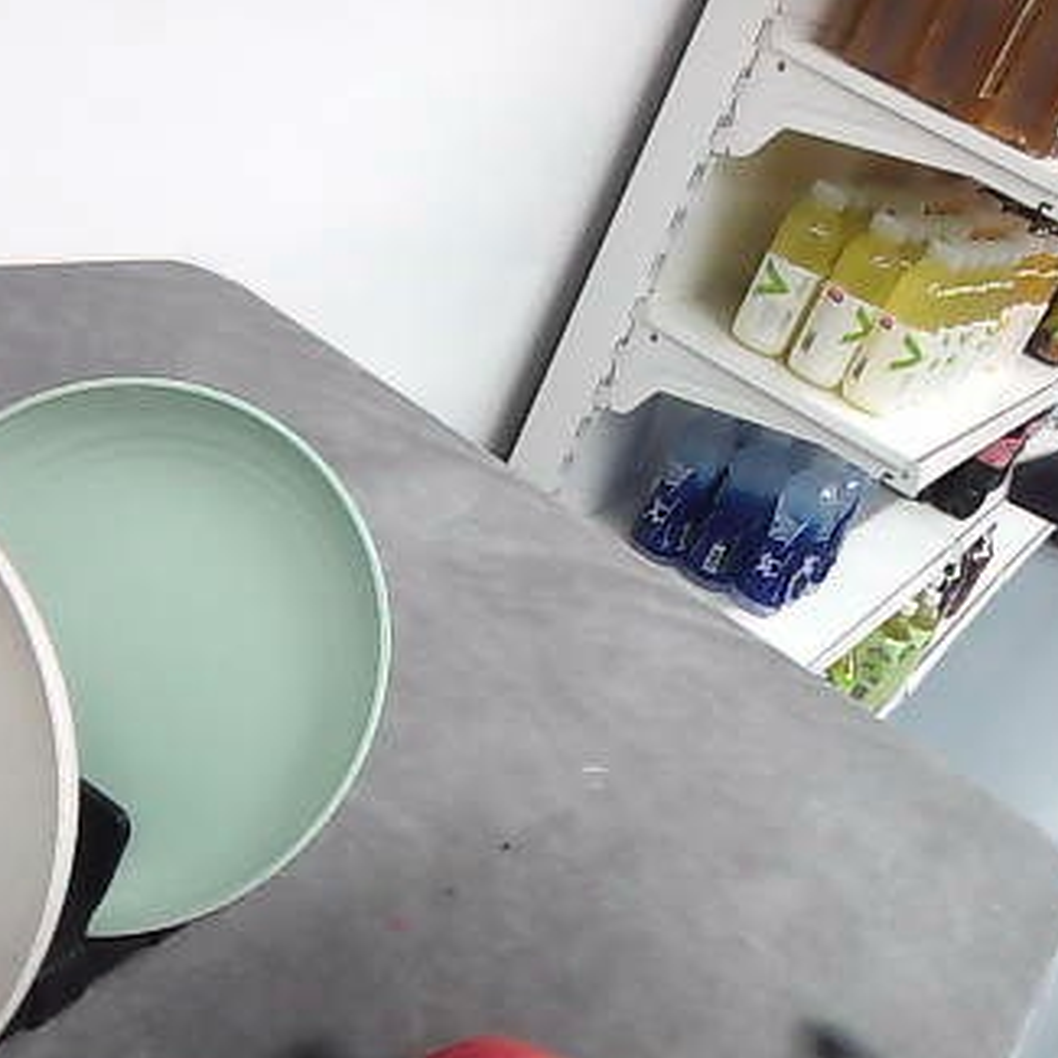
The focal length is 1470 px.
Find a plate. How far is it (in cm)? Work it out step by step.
Position in the image: (193, 551)
Opposite edges: (108, 378), (276, 867)
Apparent span = sqrt((276 - 108)^2 + (867 - 378)^2) = 517 px
True span: about 19.2 cm
Depth = focal length * true span / apparent span = 1470 * 19.2 / 517 = 54.6 cm
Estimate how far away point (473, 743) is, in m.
0.76
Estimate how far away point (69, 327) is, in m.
0.96
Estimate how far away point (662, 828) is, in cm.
77.1
